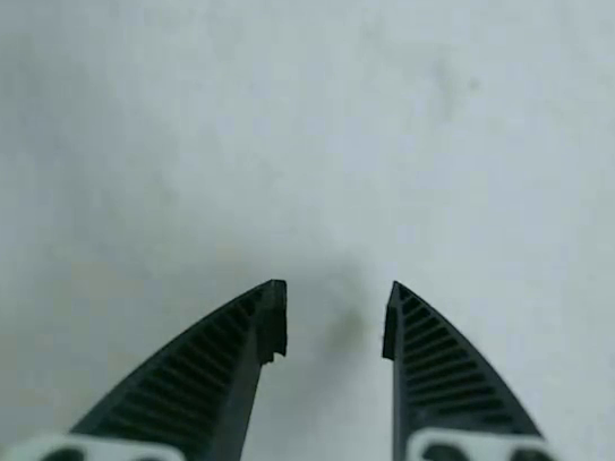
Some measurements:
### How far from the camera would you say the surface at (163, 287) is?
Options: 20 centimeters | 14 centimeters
14 centimeters

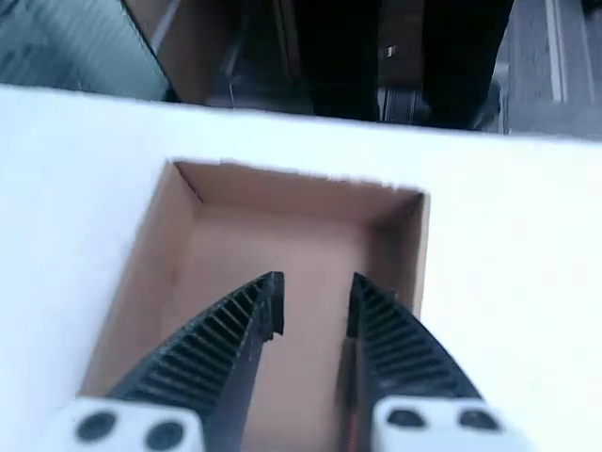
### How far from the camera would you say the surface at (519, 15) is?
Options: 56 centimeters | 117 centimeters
117 centimeters

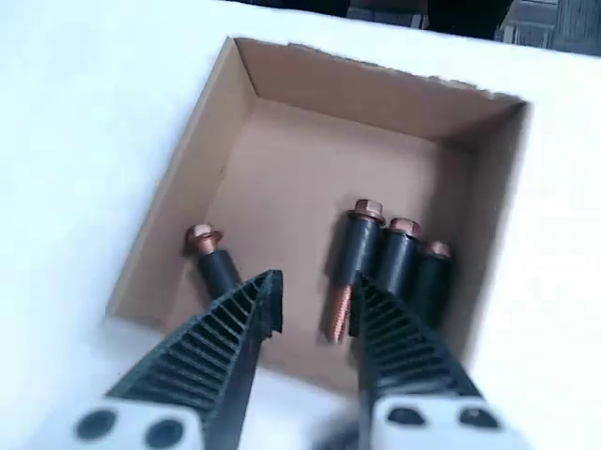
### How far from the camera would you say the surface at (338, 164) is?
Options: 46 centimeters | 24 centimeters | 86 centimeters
24 centimeters

